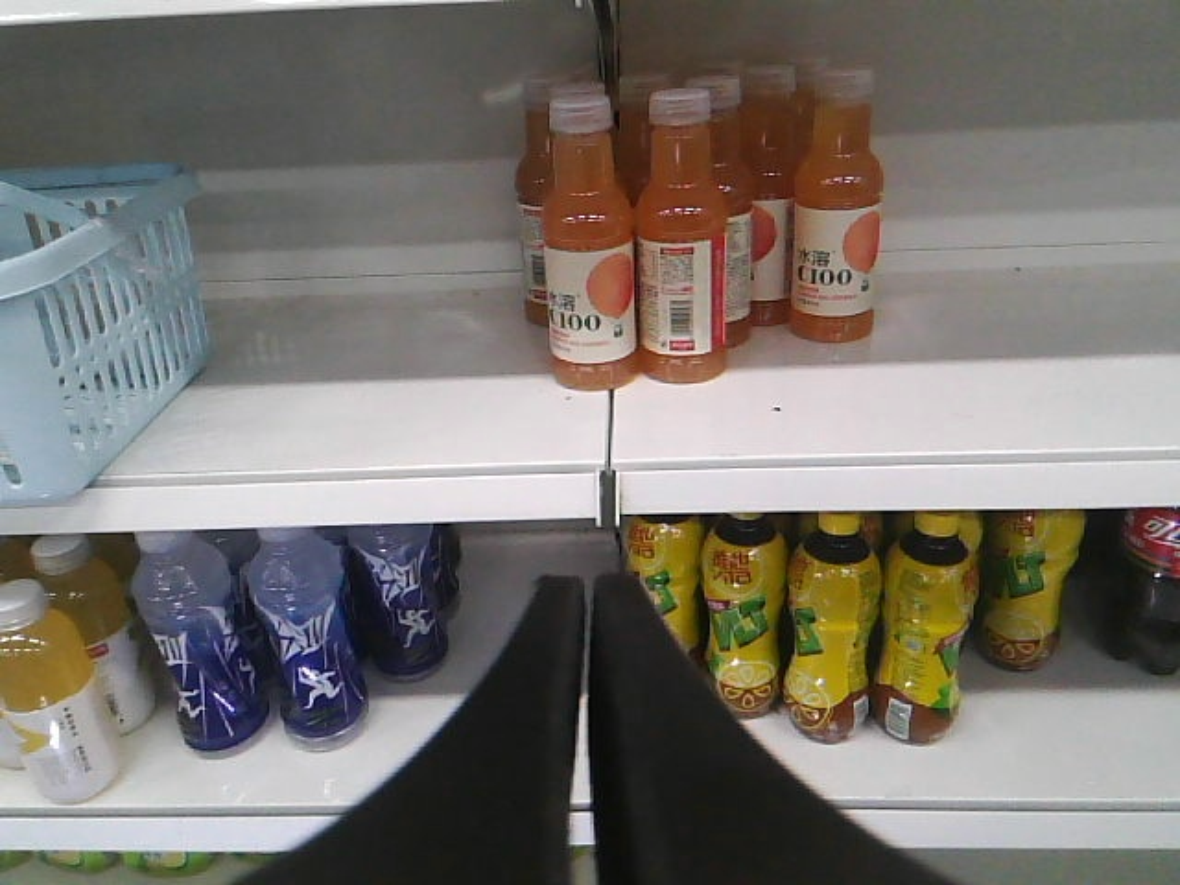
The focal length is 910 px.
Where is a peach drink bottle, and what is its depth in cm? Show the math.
Pixel: (683, 212)
Opposite edges: (682, 89), (682, 382)
Apparent span = 382 - 89 = 293 px
Actual span: about 19.7 cm
Depth = focal length * actual span / apparent span = 910 * 19.7 / 293 = 61.2 cm
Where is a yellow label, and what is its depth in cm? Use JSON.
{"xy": [928, 598], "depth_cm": 66.2}
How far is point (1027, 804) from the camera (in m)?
0.672
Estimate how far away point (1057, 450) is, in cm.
54.1
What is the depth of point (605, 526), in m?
0.564
